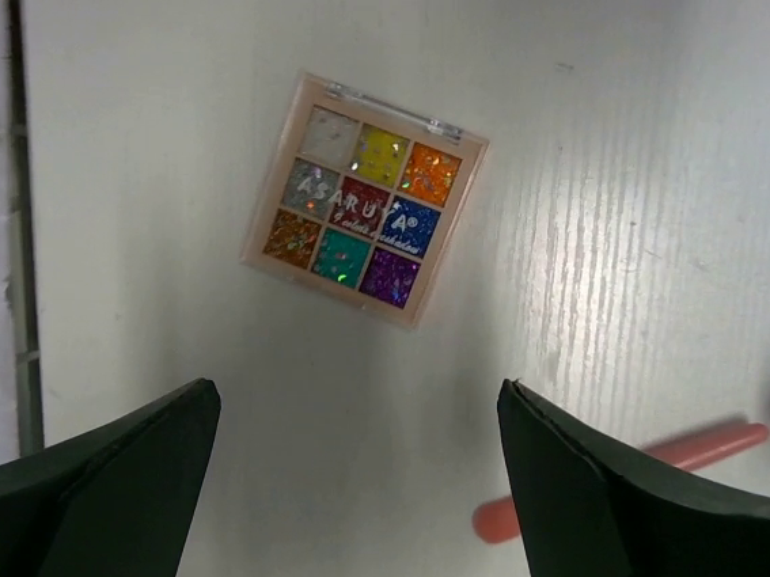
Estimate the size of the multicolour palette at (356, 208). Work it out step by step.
Physical size ≈ 6.9 cm
Endpoints: (325, 289), (396, 107)
Size in the image = √((396 − 325)² + (289 − 107)²) = 195 px
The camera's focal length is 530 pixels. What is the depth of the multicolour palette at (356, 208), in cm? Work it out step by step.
Distance = focal length × physical size / size in the image = 530 × 6.9 / 195 = 18.8 cm
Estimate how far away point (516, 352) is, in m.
0.195
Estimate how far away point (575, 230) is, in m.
0.186
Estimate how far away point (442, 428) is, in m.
0.203
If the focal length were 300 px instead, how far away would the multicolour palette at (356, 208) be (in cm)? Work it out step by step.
Distance = focal length × physical size / size in the image = 300 × 6.9 / 195 = 10.6 cm
